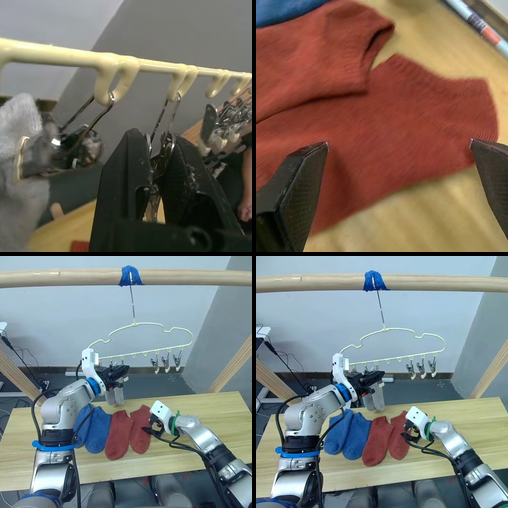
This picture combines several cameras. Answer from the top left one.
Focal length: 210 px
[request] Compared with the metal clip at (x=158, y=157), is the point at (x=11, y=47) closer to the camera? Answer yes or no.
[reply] Yes.
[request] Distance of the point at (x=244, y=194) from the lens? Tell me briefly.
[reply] The range from the camera to the point at (x=244, y=194) is 0.879m.
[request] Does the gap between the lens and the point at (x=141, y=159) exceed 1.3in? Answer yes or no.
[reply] Yes.
